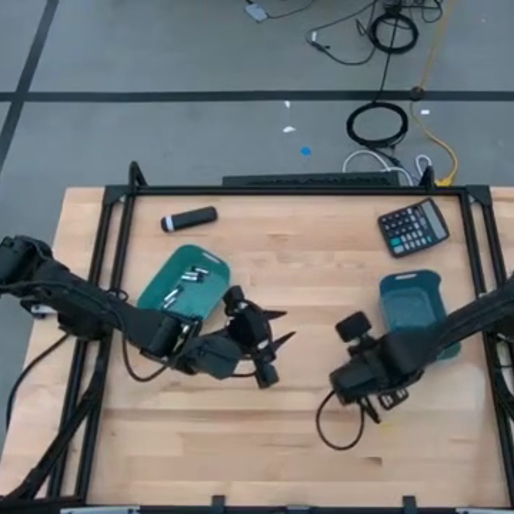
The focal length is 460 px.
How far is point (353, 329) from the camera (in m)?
0.837
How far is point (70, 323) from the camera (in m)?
0.878
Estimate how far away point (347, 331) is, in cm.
83.5
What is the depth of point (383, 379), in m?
0.697
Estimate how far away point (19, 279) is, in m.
0.684
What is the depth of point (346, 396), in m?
0.707
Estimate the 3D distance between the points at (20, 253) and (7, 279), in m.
0.042
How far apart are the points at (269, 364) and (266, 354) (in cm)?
2.1
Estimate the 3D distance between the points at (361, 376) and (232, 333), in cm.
21.9
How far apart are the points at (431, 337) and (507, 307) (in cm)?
11.1
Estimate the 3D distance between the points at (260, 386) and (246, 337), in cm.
10.4
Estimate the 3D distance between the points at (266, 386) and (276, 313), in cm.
13.3
